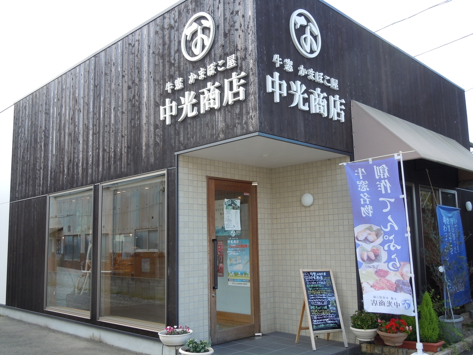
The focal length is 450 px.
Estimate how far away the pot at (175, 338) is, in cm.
472.0
